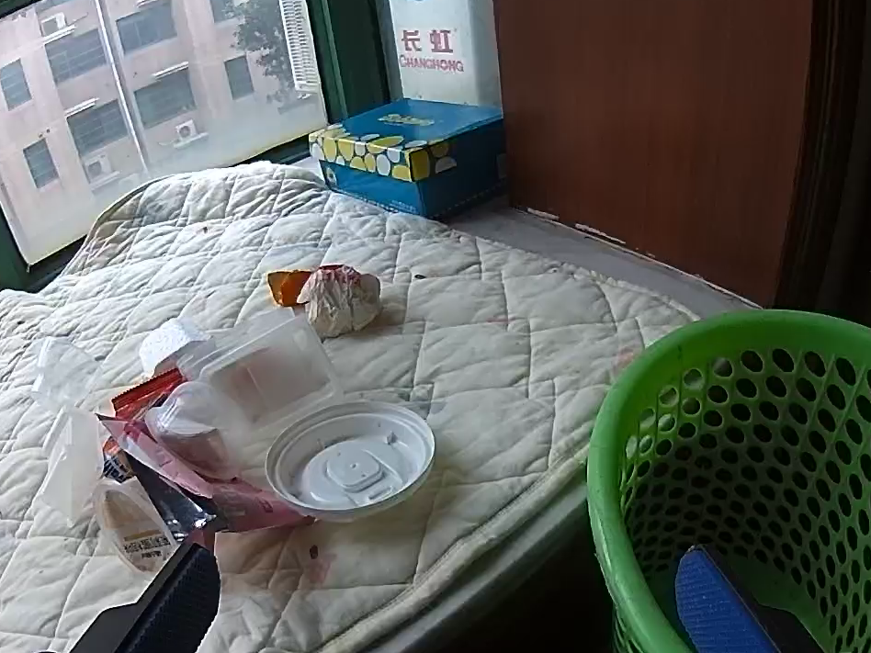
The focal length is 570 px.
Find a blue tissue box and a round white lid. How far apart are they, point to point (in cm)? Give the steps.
Blue tissue box: pixel (419, 157), depth ≈ 52.3 cm
Round white lid: pixel (347, 460), depth ≈ 32.9 cm
Difference in the image plane ≈ 27.1 cm
Depth difference = 52.3 − 32.9 = 19.4 cm
Distance = √(difference in the image plane² + depth difference²) = √(27.1² + 19.4²) = 33.3 cm
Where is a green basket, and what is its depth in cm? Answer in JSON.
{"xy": [853, 485], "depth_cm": 32.5}
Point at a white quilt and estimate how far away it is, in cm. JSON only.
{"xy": [505, 344], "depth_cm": 39.8}
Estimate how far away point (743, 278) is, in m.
0.404
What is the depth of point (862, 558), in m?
0.323
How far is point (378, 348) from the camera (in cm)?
41.5
